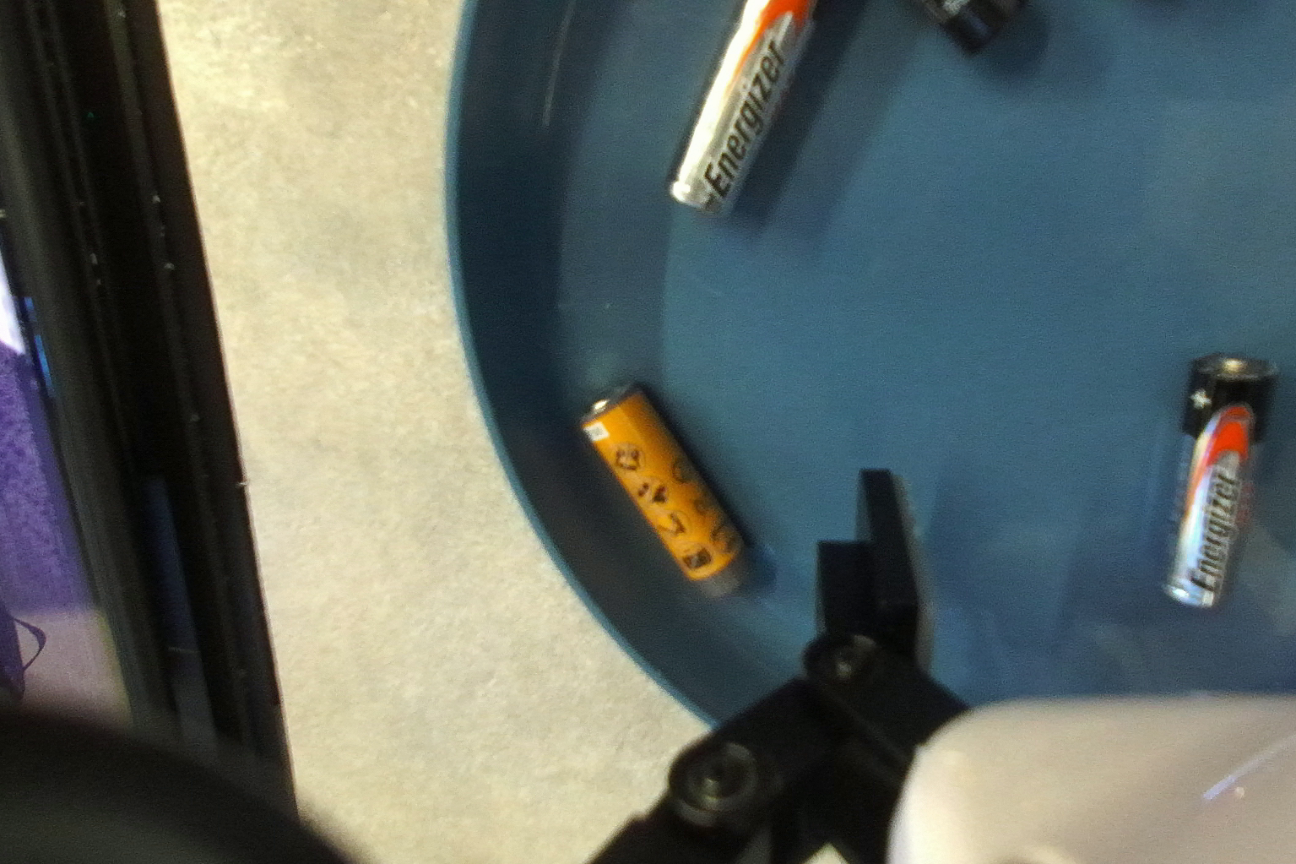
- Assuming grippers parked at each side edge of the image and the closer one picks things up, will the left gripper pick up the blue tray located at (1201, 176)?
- no
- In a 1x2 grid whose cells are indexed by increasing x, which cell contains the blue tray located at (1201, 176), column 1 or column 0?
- column 1
